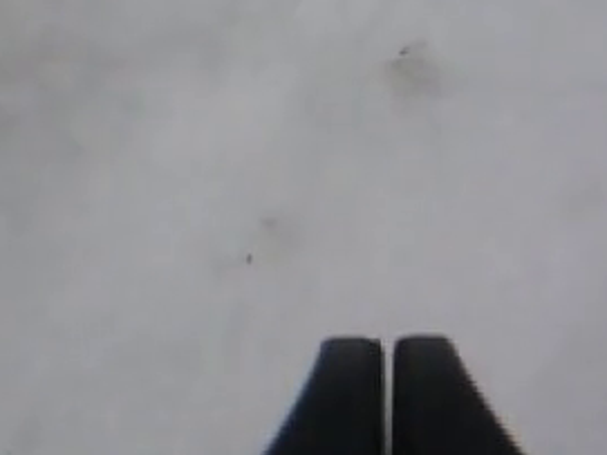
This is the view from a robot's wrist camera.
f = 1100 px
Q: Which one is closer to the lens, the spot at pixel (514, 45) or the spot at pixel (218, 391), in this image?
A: The spot at pixel (218, 391)
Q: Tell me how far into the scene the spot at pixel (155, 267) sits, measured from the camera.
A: 260 mm
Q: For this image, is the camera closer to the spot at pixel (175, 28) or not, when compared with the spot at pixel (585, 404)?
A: No
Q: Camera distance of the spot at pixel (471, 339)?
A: 245 mm
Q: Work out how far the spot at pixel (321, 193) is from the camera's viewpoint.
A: 271 mm
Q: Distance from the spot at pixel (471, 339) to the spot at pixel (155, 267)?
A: 75 mm
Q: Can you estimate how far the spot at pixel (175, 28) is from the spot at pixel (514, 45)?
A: 95 mm
